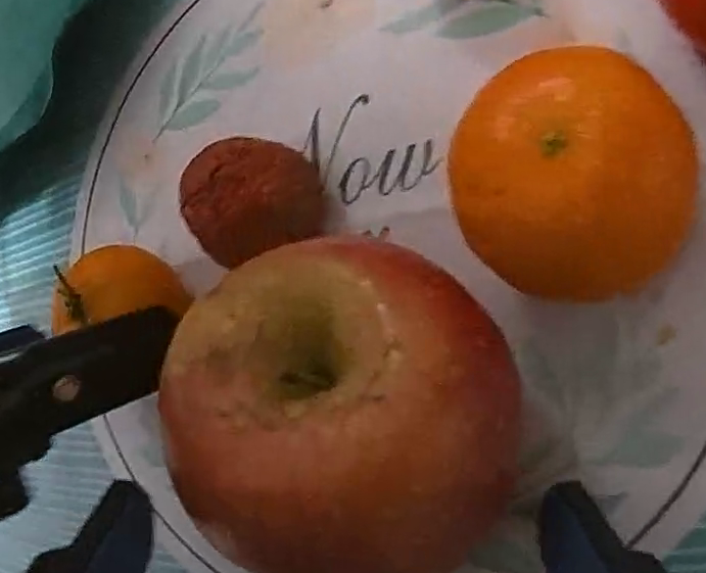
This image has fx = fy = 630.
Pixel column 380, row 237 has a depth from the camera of fourteen centimetres.
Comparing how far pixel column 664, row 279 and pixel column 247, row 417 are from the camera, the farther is pixel column 664, row 279.
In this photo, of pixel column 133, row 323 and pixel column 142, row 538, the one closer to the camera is pixel column 142, row 538.
